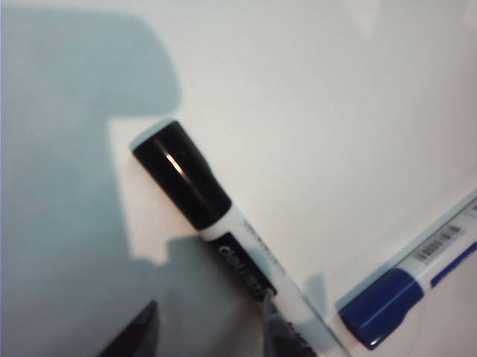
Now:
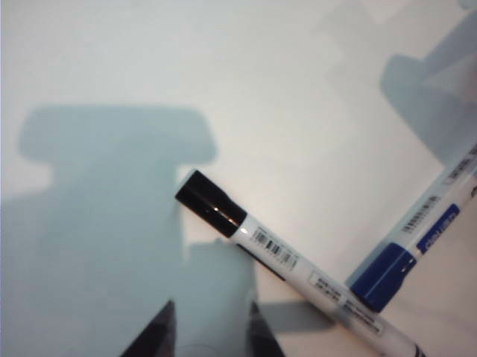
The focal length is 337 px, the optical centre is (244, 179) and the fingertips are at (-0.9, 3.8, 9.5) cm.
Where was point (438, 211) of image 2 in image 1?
[460, 246]
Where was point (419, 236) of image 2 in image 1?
[434, 268]
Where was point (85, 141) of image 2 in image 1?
out of view
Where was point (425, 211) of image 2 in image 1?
[446, 242]
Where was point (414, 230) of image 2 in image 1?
[430, 261]
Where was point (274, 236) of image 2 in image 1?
[259, 237]
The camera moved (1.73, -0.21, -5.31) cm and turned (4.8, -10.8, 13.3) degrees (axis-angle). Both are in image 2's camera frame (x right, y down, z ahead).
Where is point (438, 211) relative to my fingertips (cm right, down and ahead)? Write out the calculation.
In image 1: (460, 246)
Lens distortion: small
Without the rotation = (460, 246) rotated by (-4.8, 10.8, -13.3) degrees = (583, 220)
Disparity in x = 583 − 438 = 145 px
Pixels from centre = 583 − 244 = 339 px
Depth = (focal length × move right − pixels from centre × move ahead) ÷ disparity = (337 × 1.73 − 339 × (-5.31)) ÷ 145 = (583.01 − (-1800.09)) ÷ 145 = 2383.1 ÷ 145 = 16.4 cm
Right of the camera = (x − centre x) × depth ÷ focal length = (438 − 244) × 16.4 ÷ 337 = 9.4 cm
Down from the camera = (y − centre y) × depth ÷ focal length = (211 − 179) × 16.4 ÷ 337 = 1.6 cm
Offset = (right, down, depth) − fingertips = (9.4, 1.6, 16.4) − (-0.9, 3.8, 9.5) = (10.3, -2.2, 6.9) cm
Between the fingers? no
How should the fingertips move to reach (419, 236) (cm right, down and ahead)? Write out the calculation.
In image 1: (434, 268)
Lens distortion: small
Without the rotation = (434, 268) rotated by (-4.8, 10.8, -13.3) degrees = (557, 252)
Disparity in x = 557 − 419 = 138 px
Pixels from centre = 557 − 244 = 313 px
Depth = (focal length × move right − pixels from centre × move ahead) ÷ disparity = (337 × 1.73 − 313 × (-5.31)) ÷ 138 = (583.01 − (-1662.03)) ÷ 138 = 2245.04 ÷ 138 = 16.3 cm
Right of the camera = (x − centre x) × depth ÷ focal length = (419 − 244) × 16.3 ÷ 337 = 8.5 cm
Down from the camera = (y − centre y) × depth ÷ focal length = (236 − 179) × 16.3 ÷ 337 = 2.8 cm
Offset = (right, down, depth) − fingertips = (8.5, 2.8, 16.3) − (-0.9, 3.8, 9.5) = (9.4, -1.0, 6.8) cm
Between the fingers? no
